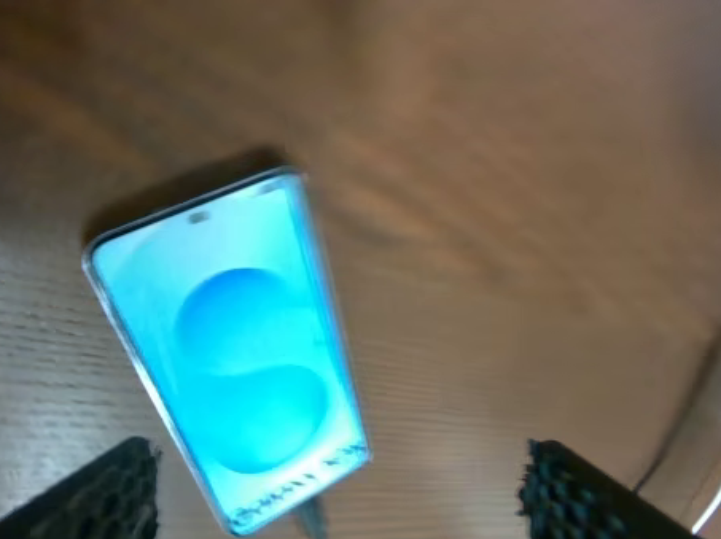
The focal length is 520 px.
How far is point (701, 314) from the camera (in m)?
0.419
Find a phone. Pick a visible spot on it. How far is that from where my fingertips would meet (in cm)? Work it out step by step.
Where the fingertips would meet: pixel (335, 470), depth ≈ 9.5 cm
Phone: pixel (206, 272), depth ≈ 16.7 cm
Forward = object depth - fingertip depth = 16.7 - 9.5 = 7.2 cm
Right of the fingertips ≈ -4.2 cm
Down from the fingertips ≈ -3.8 cm
Distance = √(forward² + right² + down²) = √(7.2² + (-4.2)² + (-3.8)²) = 9.2 cm
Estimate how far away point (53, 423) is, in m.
0.167
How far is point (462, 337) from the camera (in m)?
0.263
